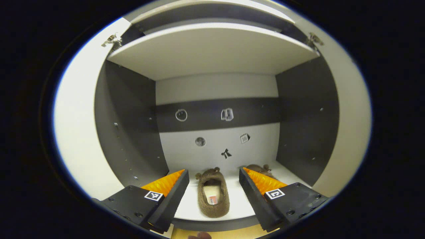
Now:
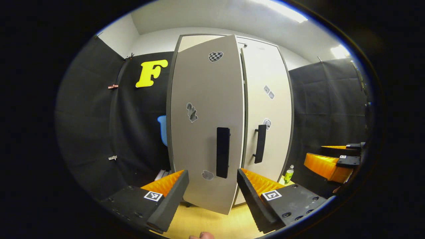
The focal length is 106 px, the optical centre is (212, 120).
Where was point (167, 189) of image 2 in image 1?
on the gripper
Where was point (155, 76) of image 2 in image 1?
hidden
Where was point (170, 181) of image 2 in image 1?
on the gripper
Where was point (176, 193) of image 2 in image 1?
on the gripper
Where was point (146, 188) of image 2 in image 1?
on the gripper
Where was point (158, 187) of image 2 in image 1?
on the gripper
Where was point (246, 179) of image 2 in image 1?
on the gripper
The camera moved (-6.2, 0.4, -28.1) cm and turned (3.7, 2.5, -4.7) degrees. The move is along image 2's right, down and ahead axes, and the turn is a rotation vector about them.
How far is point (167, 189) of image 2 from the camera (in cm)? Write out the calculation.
Match in image 1: it moves with the camera, so can't triangulate
Depth ≈ 8.1 cm
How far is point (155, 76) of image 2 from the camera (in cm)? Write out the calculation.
Match in image 1: hidden, so can't triangulate
Depth ≈ 79.9 cm
